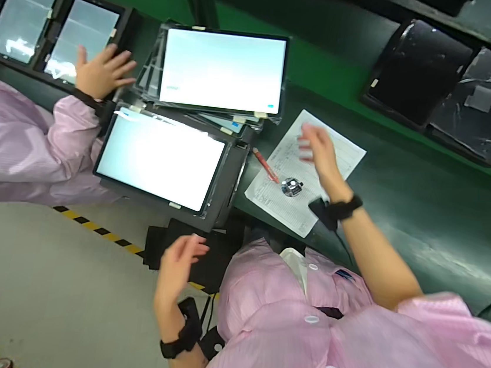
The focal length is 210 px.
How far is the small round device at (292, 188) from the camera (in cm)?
56.9
